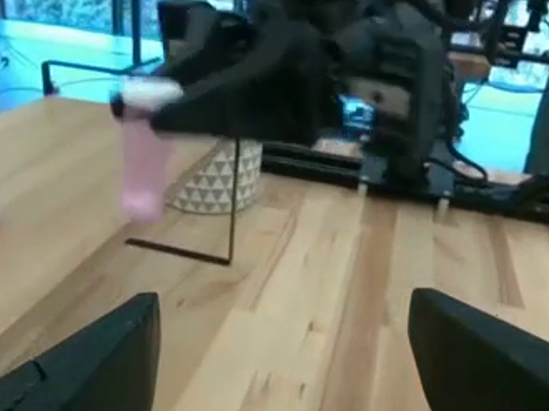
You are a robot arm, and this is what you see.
(1) What lateral direction should the gripper take to approach the pink white-capped medicine bottle near column 150, row 92?
Solution: left
(2) robot gripper, avoid the pink white-capped medicine bottle near column 150, row 92: which vertical image direction?
Solution: down
(3) Would moving the gripper ahead by 30 centimetres leave its fingertips short of the pink white-capped medicine bottle near column 150, row 92? Write 1 for yes and 0 for no.
Solution: 0
